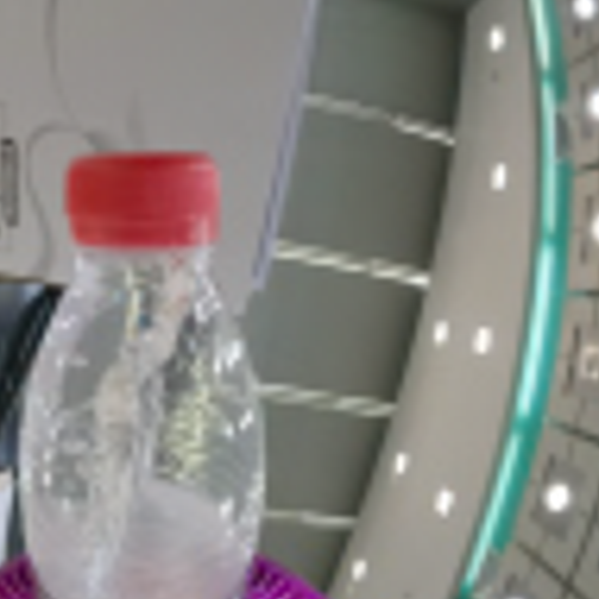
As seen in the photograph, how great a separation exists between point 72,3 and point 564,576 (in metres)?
3.040

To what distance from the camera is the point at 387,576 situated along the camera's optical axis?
4.479 m

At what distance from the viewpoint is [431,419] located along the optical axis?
180.12 inches

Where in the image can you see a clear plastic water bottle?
(141, 444)

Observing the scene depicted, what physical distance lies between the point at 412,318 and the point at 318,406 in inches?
50.35

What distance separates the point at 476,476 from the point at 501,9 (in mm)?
3701

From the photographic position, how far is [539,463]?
2957mm

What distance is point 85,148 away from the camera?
297mm

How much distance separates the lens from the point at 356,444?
5.565 meters

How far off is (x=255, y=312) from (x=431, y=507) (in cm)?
238.6

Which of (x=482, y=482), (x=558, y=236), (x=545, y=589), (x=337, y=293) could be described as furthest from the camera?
(x=337, y=293)

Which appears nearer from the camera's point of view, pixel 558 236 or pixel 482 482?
pixel 558 236

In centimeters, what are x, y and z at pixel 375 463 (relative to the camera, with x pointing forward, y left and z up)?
(563.8, -85.9, -168.7)

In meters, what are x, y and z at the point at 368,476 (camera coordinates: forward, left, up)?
(5.654, -0.805, -1.832)

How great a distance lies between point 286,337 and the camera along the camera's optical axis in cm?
525.0

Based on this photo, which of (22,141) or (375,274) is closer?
(22,141)

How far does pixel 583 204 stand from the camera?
2.958m

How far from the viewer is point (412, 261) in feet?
17.362
